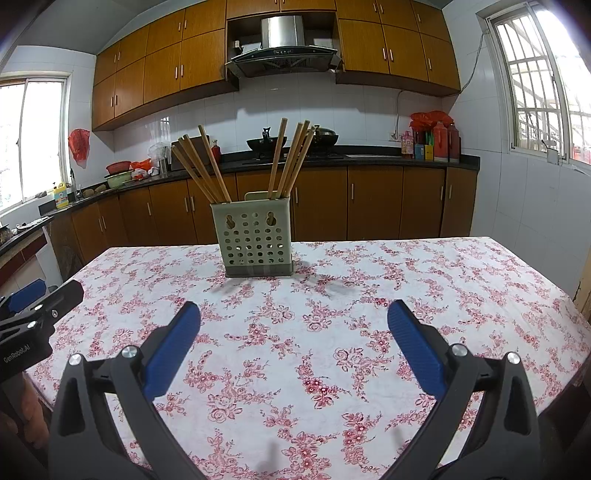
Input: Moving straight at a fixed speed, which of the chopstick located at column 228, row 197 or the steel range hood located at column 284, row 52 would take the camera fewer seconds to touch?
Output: The chopstick
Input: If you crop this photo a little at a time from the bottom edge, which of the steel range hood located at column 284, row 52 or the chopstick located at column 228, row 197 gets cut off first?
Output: The chopstick
